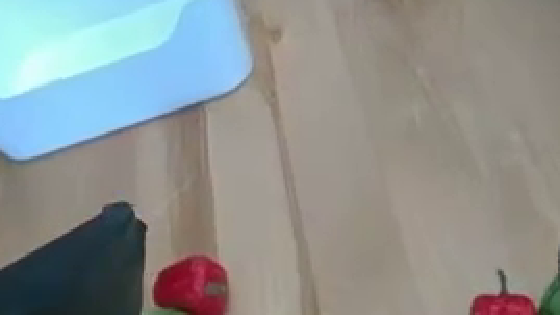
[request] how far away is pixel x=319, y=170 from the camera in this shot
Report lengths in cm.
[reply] 37.2 cm
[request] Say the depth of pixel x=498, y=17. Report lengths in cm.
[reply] 40.5 cm
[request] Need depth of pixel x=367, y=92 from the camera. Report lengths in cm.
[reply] 39.7 cm
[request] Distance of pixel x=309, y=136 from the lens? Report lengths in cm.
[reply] 39.0 cm
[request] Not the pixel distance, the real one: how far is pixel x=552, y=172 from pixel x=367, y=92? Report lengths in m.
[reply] 0.117 m
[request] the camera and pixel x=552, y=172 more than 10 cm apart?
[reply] yes
